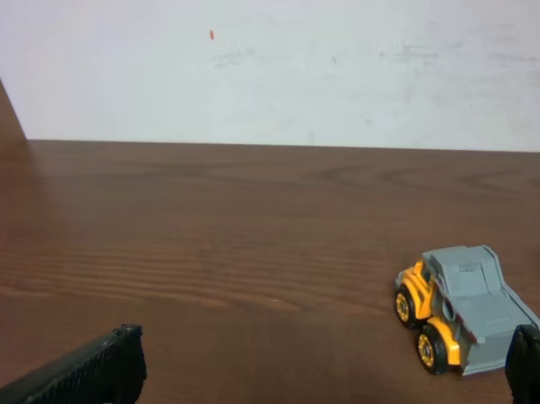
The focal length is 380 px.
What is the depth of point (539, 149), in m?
0.59
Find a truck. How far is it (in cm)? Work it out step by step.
Position in the image: (459, 303)
Edge pixels: (422, 254), (498, 367)
Span in the image = √((498 - 422)² + (367 - 254)²) = 136 px
True span ≈ 8.8 cm
Depth = focal length · true span / span in the image = 380 · 8.8 / 136 = 24.6 cm
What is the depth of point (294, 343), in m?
0.30
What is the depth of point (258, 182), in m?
0.52
